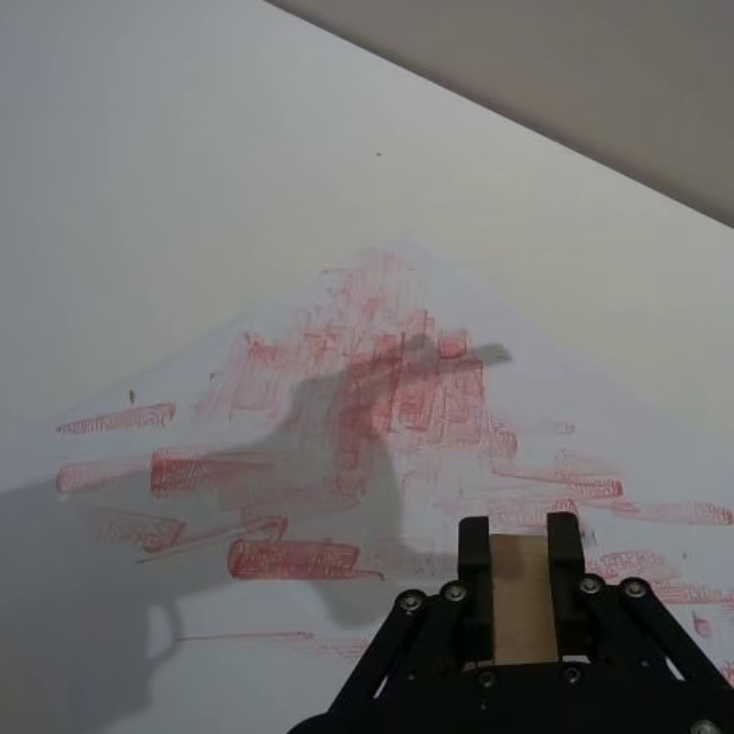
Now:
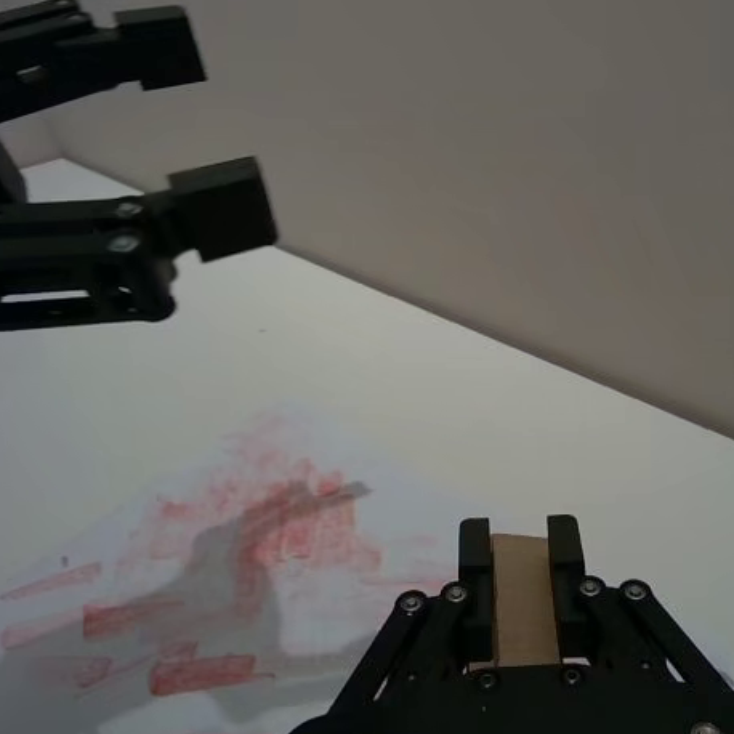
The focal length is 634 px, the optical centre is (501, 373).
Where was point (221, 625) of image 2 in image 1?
[317, 502]
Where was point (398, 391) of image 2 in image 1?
[537, 241]
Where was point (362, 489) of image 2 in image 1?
[499, 354]
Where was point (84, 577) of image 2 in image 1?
[154, 419]
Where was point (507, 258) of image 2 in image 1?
[699, 79]
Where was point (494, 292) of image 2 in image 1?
[669, 128]
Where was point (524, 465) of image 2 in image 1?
[702, 351]
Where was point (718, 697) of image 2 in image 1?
on the gripper
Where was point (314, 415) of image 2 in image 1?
[434, 259]
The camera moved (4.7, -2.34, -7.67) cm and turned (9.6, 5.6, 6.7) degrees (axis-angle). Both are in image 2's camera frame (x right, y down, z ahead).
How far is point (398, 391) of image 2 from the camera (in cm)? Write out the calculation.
Same point in image 1: (537, 241)
Lens distortion: small
Corrected for the turn = (537, 241) rotated by (-9.6, -5.6, -6.7) degrees = (466, 349)
Parallax in x = 466 - 398 = 68 px
Pixels from centre = 466 - 501 = -35 px
Depth = (focal length * move right - pixels from centre * move ahead) / parallax = (634 * 4.7 - (-35) * (-7.67)) / 68 = (2979.8 - 268.45) / 68 = 2711.35 / 68 = 39.9 cm
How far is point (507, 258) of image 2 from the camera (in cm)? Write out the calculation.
Same point in image 1: (699, 79)
Lens distortion: small
Corrected for the turn = (699, 79) rotated by (-9.6, -5.6, -6.7) degrees = (596, 189)
Parallax in x = 596 - 507 = 89 px
Pixels from centre = 596 - 501 = 95 px
Depth = (focal length * move right - pixels from centre * move ahead) / parallax = (634 * 4.7 - 95 * (-7.67)) / 89 = (2979.8 - (-728.65)) / 89 = 3708.45 / 89 = 41.7 cm
